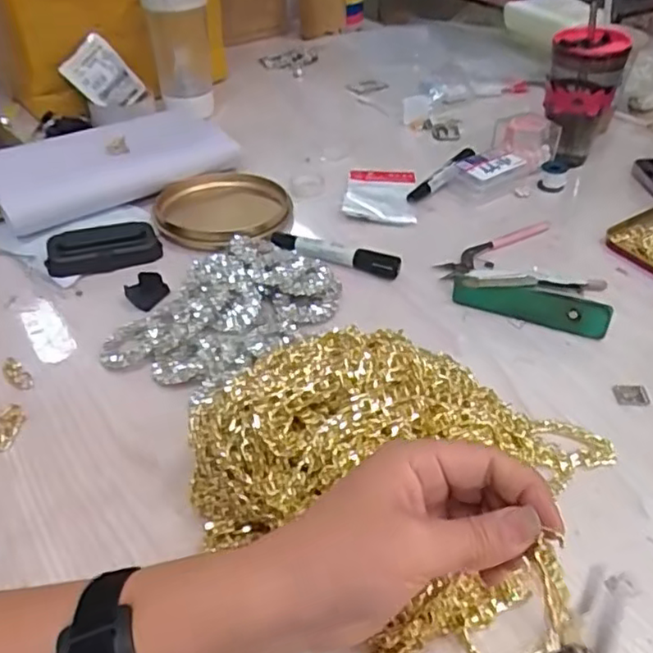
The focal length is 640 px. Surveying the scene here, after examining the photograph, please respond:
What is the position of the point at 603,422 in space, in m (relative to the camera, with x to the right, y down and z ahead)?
(0.211, 0.073, 0.484)

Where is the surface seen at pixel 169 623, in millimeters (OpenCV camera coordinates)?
(-68, 129, 276)

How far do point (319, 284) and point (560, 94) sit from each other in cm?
39.4

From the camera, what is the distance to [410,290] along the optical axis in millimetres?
608

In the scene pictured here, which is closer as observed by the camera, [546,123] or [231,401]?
[231,401]

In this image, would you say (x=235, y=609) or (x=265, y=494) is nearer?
(x=235, y=609)

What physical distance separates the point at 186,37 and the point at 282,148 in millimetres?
201

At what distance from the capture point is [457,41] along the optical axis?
1.042 meters

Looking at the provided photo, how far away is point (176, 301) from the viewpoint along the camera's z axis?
22.30 inches

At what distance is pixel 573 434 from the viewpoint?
466 mm

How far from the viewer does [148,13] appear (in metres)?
0.826

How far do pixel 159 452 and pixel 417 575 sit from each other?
254mm

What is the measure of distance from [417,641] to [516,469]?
13.5 cm

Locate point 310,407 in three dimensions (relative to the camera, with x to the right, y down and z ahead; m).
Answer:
(-0.010, 0.051, 0.399)

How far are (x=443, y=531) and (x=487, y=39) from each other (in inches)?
38.55

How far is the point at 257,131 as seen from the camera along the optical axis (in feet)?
2.956

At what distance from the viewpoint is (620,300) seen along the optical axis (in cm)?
58.6

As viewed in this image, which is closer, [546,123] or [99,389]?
[99,389]

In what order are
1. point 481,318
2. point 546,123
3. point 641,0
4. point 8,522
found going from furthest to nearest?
point 641,0 → point 546,123 → point 481,318 → point 8,522

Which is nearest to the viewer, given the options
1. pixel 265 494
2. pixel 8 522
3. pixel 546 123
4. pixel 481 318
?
pixel 265 494

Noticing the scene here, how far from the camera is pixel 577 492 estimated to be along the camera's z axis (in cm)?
43.5

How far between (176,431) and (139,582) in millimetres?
183

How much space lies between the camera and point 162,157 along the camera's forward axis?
2.363 feet
